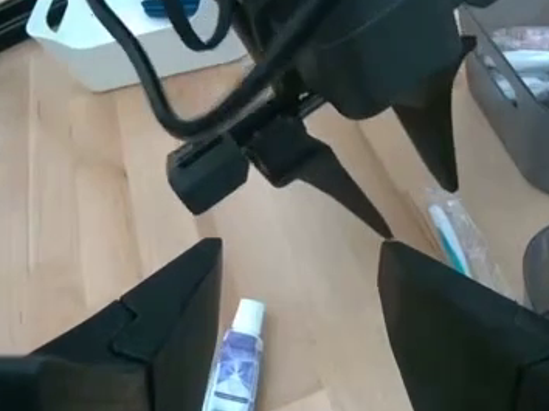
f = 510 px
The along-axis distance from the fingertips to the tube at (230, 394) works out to 12.0 centimeters.
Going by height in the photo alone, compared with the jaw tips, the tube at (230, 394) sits lower.
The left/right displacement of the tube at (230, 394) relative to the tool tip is 2.8 centimeters left.
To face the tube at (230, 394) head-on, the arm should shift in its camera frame down.
